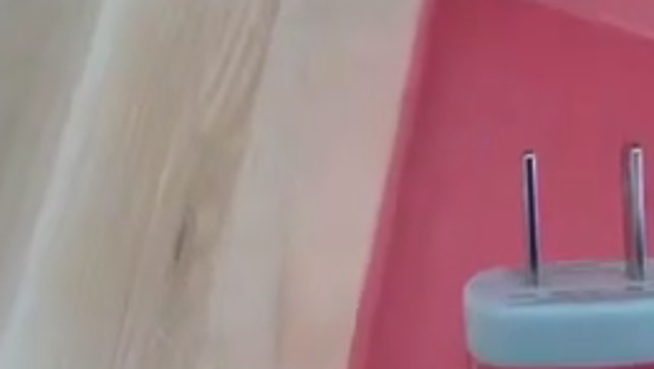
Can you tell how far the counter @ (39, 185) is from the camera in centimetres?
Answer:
Approx. 23.0 cm
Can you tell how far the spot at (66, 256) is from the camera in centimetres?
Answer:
Approx. 22.4 cm
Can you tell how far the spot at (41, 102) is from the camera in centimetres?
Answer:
Approx. 23.6 cm
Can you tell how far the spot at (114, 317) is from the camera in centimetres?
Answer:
Approx. 22.1 cm
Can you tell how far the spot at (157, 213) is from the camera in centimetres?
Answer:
Approx. 23.0 cm
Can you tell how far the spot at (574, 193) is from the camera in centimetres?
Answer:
Approx. 24.4 cm
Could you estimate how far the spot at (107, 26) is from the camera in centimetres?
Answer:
Approx. 24.5 cm
